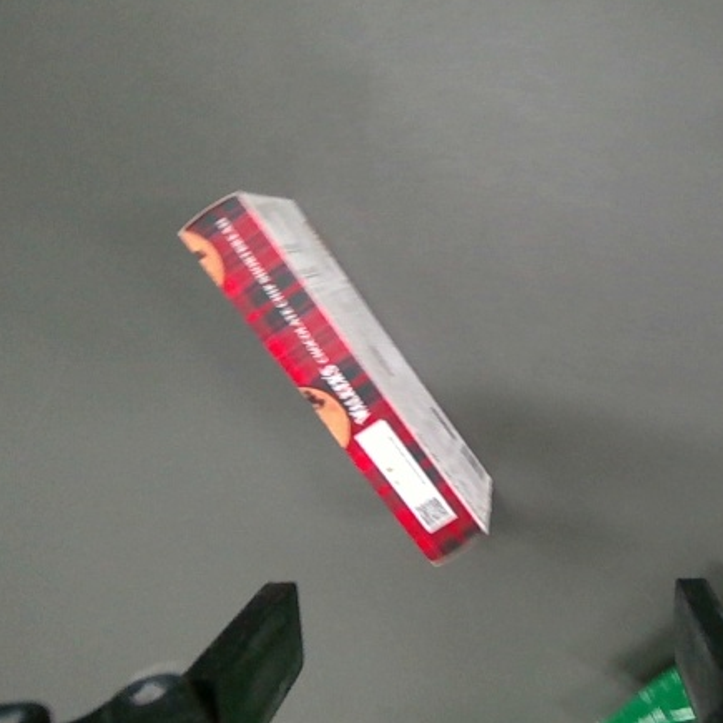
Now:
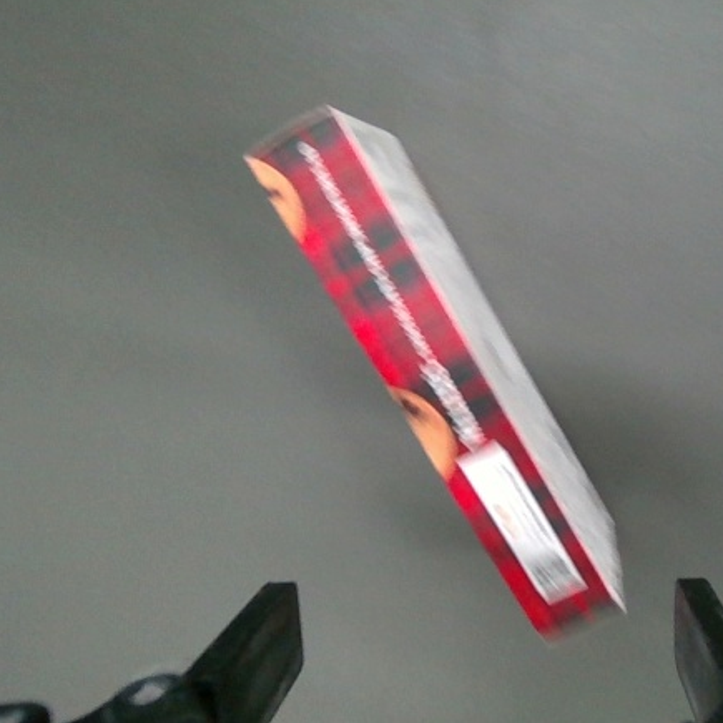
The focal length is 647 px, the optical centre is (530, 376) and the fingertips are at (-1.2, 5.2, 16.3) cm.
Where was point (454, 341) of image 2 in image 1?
[342, 350]
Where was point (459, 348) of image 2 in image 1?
[346, 354]
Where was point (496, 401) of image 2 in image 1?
[377, 389]
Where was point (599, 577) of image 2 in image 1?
[466, 510]
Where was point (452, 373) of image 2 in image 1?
[344, 372]
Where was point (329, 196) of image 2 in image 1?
[241, 255]
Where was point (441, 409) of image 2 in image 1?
[338, 400]
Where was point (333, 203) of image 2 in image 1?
[244, 259]
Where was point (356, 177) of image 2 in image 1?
[259, 239]
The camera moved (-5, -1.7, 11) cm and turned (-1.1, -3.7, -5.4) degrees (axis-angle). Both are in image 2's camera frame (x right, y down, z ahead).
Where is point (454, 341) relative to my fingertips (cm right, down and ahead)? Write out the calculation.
Match in image 1: (342, 350)
Lens distortion: small
With the camera's turn undone = (342, 350) rotated by (1.1, 3.7, 5.4) degrees = (390, 323)
Parallax in x = 390 - 454 = -64 px
Pixels from centre = 390 - 530 = -140 px
Depth = (focal length * move right - pixels from centre * move ahead) / parallax = (647 * (-5) - (-140) * 11) / (-64) = (-3235 - (-1540)) / (-64) = -1695 / (-64) = 26.5 cm
Right of the camera = (x - centre x) * depth / focal length = (454 - 530) * 26.5 / 647 = -3.1 cm
Down from the camera = (y - centre y) * depth / focal length = (341 - 376) * 26.5 / 647 = -1.4 cm
Offset = (right, down, depth) - fingertips = (-3.1, -1.4, 26.5) - (-1.2, 5.2, 16.3) = (-1.9, -6.6, 10.2) cm
Would the fingertips close on that exact spot? no
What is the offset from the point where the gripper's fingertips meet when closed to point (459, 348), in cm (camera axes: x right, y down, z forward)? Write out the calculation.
Match in image 1: (346, 354)
Lens distortion: small
With the camera's turn undone = (346, 354) rotated by (1.1, 3.7, 5.4) degrees = (394, 327)
Parallax in x = 394 - 459 = -65 px
Pixels from centre = 394 - 530 = -136 px
Depth = (focal length * move right - pixels from centre * move ahead) / parallax = (647 * (-5) - (-136) * 11) / (-65) = (-3235 - (-1496)) / (-65) = -1739 / (-65) = 26.8 cm
Right of the camera = (x - centre x) * depth / focal length = (459 - 530) * 26.8 / 647 = -2.9 cm
Down from the camera = (y - centre y) * depth / focal length = (348 - 376) * 26.8 / 647 = -1.2 cm
Offset = (right, down, depth) - fingertips = (-2.9, -1.2, 26.8) - (-1.2, 5.2, 16.3) = (-1.7, -6.4, 10.5) cm
Would the fingertips close on that exact spot? no
